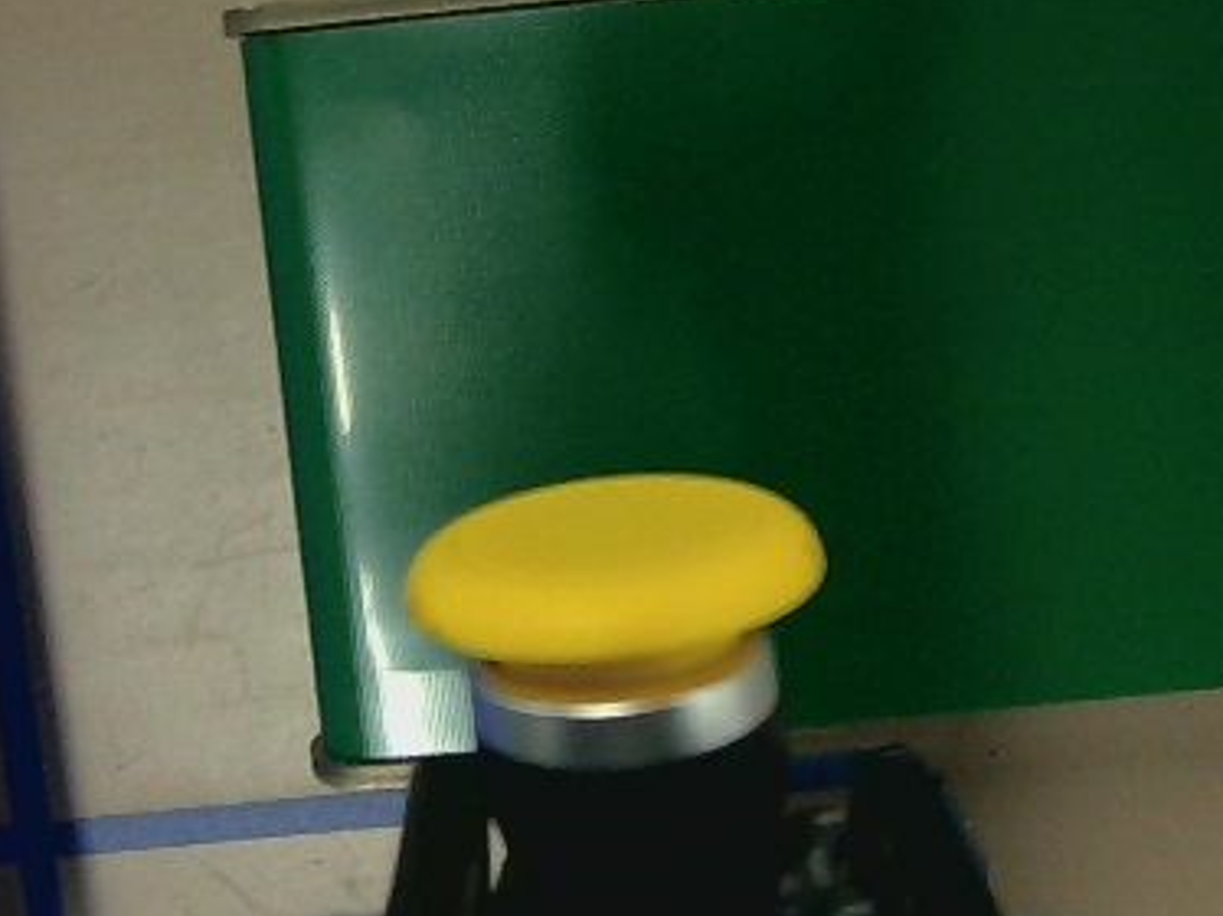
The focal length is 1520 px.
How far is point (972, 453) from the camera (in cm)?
30.8
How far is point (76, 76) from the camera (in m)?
0.369
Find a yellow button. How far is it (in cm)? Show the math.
Pixel: (626, 574)
Opposite edges: (409, 611), (823, 554)
Span in the image = √((823 - 409)² + (611 - 554)²) = 418 px
True span ≈ 4.2 cm
Distance = focal length × true span / span in the image = 1520 × 4.2 / 418 = 15.3 cm
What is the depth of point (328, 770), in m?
0.318
